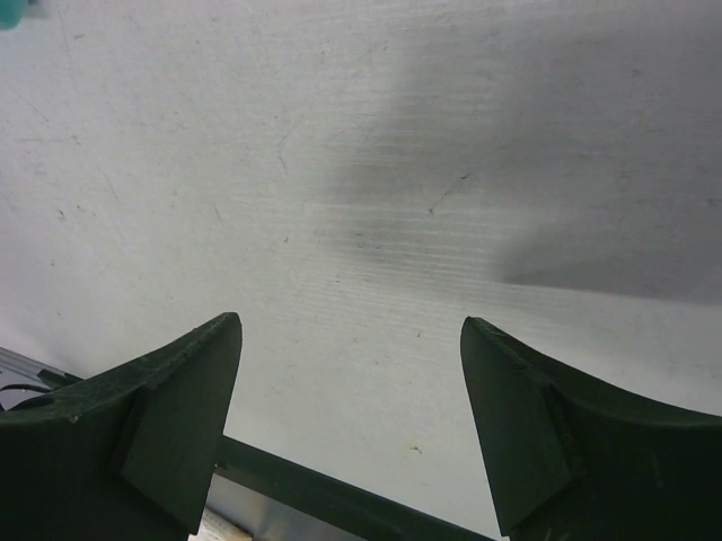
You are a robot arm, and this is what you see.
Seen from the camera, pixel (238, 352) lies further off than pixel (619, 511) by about 0.09 m.
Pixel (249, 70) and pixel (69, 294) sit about 0.30 m from each other.
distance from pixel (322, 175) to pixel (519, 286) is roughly 0.08 m
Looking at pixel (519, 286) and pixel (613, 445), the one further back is pixel (519, 286).
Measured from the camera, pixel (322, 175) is 0.16 m away.
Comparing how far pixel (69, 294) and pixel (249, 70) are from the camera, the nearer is pixel (249, 70).
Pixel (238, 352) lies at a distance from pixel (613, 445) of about 0.12 m.
